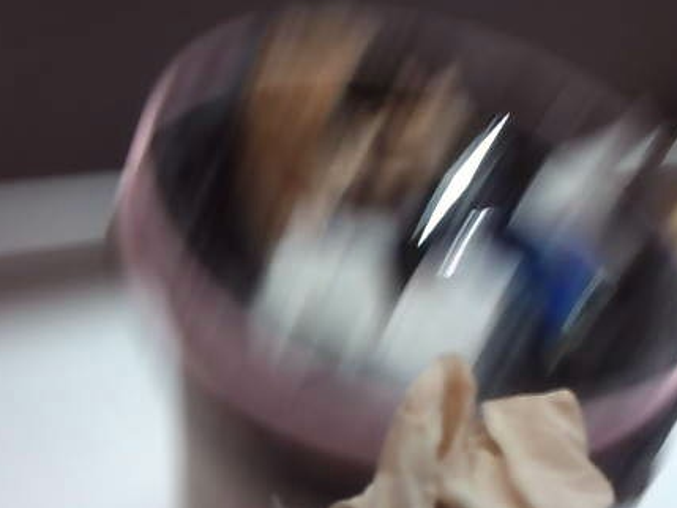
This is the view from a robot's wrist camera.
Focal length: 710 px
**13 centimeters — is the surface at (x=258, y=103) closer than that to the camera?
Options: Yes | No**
No

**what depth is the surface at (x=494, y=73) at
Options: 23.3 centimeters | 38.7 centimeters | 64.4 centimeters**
38.7 centimeters

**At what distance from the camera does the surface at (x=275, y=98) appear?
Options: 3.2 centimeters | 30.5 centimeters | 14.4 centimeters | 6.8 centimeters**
30.5 centimeters

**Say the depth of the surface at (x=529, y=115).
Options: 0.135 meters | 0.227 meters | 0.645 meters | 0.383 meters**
0.383 meters

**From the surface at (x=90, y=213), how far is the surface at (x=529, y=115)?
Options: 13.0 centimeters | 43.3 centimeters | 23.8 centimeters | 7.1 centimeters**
43.3 centimeters

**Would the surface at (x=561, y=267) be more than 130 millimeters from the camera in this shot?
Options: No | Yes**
Yes

